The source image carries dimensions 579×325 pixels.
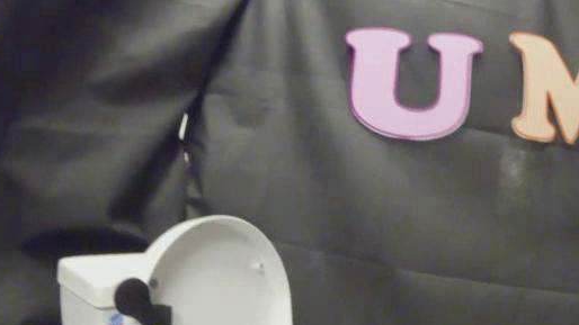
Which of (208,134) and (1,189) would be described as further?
(208,134)

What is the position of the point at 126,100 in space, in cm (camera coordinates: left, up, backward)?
(32.6, 15.3, -68.8)

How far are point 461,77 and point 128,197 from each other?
2.512 feet

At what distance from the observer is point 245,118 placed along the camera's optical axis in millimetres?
890

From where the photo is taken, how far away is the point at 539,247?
0.64 m

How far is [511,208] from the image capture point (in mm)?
679

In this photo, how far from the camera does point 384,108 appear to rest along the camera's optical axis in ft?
2.63

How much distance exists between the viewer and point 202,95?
91.9cm

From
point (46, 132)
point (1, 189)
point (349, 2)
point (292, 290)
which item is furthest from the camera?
point (349, 2)

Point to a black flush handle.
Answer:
(142,307)

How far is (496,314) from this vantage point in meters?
0.64

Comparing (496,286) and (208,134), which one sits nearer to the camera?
(496,286)

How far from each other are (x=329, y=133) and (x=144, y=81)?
16.64 inches

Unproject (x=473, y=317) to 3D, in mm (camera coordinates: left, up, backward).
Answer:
(-396, -372, -654)

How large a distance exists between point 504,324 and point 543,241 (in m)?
0.23

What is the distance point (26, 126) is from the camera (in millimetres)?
501

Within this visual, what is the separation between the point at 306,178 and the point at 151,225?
1.175 feet

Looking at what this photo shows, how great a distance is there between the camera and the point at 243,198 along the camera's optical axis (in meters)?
0.85
